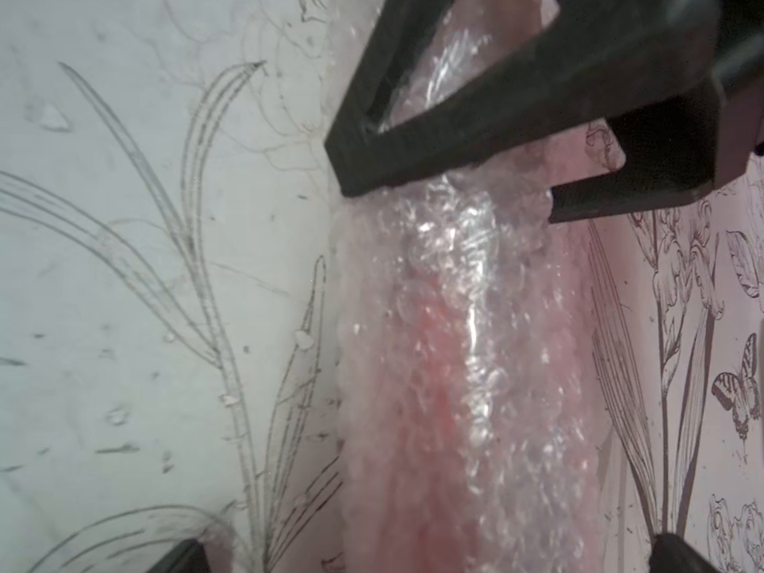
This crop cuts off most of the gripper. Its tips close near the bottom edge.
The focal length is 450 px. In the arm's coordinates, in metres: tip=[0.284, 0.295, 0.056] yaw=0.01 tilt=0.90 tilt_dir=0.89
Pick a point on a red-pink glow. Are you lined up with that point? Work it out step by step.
Red-pink glow: at (423, 469)
Spot straight below the gripper: (421, 561)
Offset right in the image ~ 0.000 m
Offset up in the image ~ 0.018 m
Image right, in the arm's axes = (cos(yaw), sin(yaw)) = (cos(0.01), sin(0.01)) = (1.000, 0.010)
Image up, in the arm's axes = (-sin(yaw), cos(yaw)) = (-0.010, 1.000)
Move = offset right * image right + offset up * image up = 0.000 * (1.000, 0.010) + 0.018 * (-0.010, 1.000) = (0.000, 0.018) m
New position = tip + move = (0.284, 0.295) + (0.000, 0.018) = (0.284, 0.313) m
Length of the move = sqrt(0.000**2 + 0.018**2) = 0.018 m
Lined up (within 0.02 m)? 0.018 < 0.02, so yes
